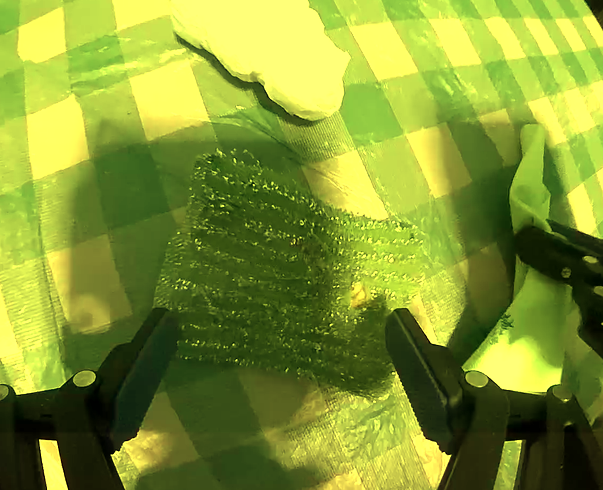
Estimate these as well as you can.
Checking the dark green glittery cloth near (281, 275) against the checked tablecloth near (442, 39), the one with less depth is the dark green glittery cloth.
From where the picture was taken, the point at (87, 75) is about 117 mm away.
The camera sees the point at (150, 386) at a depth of 83 mm.
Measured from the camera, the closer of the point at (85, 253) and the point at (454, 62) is the point at (85, 253).
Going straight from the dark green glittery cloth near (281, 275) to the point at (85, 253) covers 82 mm.
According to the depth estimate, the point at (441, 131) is 158 mm from the camera.
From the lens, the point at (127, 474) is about 104 mm away.
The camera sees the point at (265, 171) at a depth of 135 mm.
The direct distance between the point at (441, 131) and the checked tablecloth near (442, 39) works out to 67 mm.
